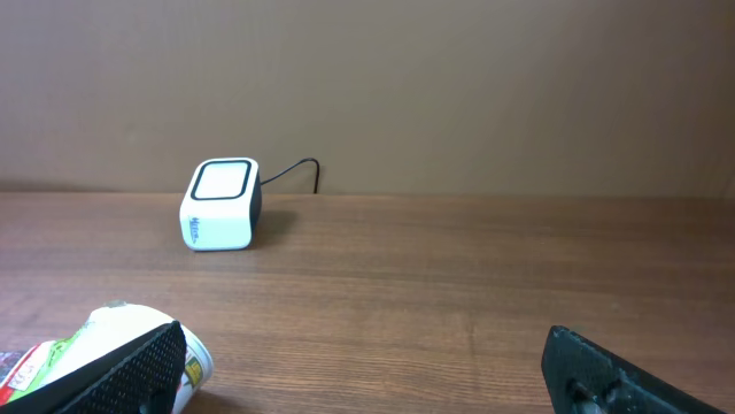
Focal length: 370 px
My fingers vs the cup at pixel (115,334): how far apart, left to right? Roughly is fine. For the cup at pixel (115,334): 16 cm to the left.
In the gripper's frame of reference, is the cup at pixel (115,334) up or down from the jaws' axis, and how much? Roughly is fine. The up/down move of the end effector in its own frame that lines it up with the cup at pixel (115,334) is 10 cm down.
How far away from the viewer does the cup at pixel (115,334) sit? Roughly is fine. 24 cm.
